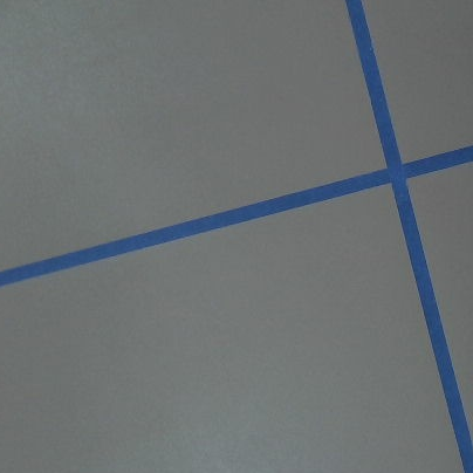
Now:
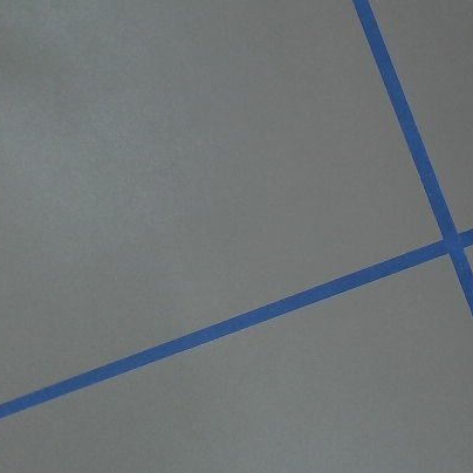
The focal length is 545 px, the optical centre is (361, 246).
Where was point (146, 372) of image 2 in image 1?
[70, 275]
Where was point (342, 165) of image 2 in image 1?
[293, 80]
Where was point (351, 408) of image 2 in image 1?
[279, 327]
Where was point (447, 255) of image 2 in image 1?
[389, 184]
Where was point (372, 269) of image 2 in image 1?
[313, 191]
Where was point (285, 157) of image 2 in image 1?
[234, 64]
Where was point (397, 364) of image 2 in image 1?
[328, 288]
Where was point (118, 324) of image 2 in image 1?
[43, 223]
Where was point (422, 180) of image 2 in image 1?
[372, 105]
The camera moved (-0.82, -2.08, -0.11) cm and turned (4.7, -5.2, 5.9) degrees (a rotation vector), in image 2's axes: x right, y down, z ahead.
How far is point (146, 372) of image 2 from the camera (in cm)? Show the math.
Match in image 1: (70, 275)
Lens distortion: small
Without the rotation = (70, 275) rotated by (-4.7, 5.2, -5.9) degrees = (135, 344)
Parallax in y = 344 - 372 = -28 px
Pixels from centre = 344 - 246 = 98 px
Depth = (focal length * move down - pixels from centre * move ahead) / parallax = (545 * (-2.08) - 98 * (-0.11)) / (-28) = (-1133.6 - (-10.78)) / (-28) = -1122.82 / (-28) = 40.1 cm
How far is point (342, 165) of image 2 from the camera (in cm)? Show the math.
Match in image 1: (293, 80)
Lens distortion: small
Without the rotation = (293, 80) rotated by (-4.7, 5.2, -5.9) degrees = (330, 134)
Parallax in y = 134 - 165 = -31 px
Pixels from centre = 134 - 246 = -112 px
Depth = (focal length * move down - pixels from centre * move ahead) / parallax = (545 * (-2.08) - (-112) * (-0.11)) / (-31) = (-1133.6 - 12.32) / (-31) = -1145.92 / (-31) = 37.0 cm
